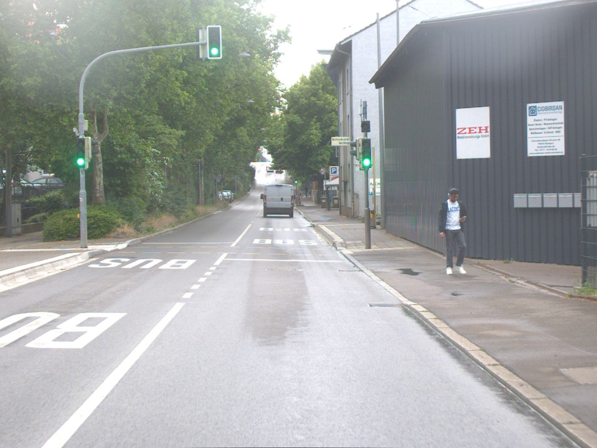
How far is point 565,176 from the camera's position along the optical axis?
2905 cm

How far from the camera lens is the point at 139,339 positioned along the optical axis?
14.0 m

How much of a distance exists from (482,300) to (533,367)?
8.35 metres

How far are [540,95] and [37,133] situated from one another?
75.1ft

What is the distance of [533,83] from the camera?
1168 inches

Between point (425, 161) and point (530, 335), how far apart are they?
24.5 m

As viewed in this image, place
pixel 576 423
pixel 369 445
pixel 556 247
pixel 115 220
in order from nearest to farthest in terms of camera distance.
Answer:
1. pixel 369 445
2. pixel 576 423
3. pixel 556 247
4. pixel 115 220

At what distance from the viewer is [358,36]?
237 ft

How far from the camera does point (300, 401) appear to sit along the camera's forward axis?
9.84m

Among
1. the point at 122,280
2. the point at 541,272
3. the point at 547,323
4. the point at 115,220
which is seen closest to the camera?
the point at 547,323

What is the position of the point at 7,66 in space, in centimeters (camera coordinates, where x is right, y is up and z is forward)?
(-948, 511, 4155)

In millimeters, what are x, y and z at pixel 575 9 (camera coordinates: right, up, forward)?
(5969, 4587, 27632)

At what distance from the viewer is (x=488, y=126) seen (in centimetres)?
3058

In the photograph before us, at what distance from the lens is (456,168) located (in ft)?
103

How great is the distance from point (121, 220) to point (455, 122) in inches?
644

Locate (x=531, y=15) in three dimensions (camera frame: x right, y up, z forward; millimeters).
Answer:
(5160, 4580, 28366)

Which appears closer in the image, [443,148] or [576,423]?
[576,423]

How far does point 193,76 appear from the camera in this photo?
55.0 metres

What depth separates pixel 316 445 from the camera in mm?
8069

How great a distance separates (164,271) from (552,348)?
14421 mm

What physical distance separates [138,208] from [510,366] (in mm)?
36884

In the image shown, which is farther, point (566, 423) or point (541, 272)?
point (541, 272)

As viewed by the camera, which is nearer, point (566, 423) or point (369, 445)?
point (369, 445)
